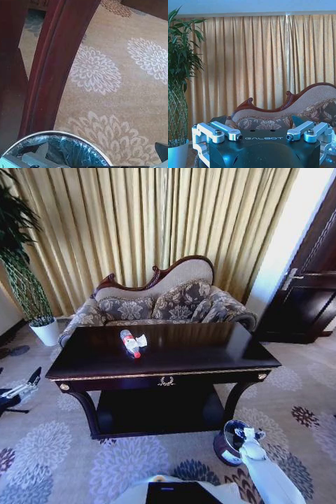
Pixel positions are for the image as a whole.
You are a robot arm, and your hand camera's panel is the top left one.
the curved table leg located at (62, 48) z distance from camera: 39.8 centimeters.
depth to point (27, 51): 93.3 centimeters.
point (147, 146) depth value: 82.4 centimeters.
distance between point (123, 154) and the curved table leg located at (62, 48): 49.9 centimeters.
distant one of point (137, 4), point (4, 52): Point (137, 4).
sensor-to-point (123, 154) distance: 75.5 centimeters.
point (163, 125) distance from lens: 94.4 centimeters.
point (149, 130) camera distance: 88.7 centimeters.
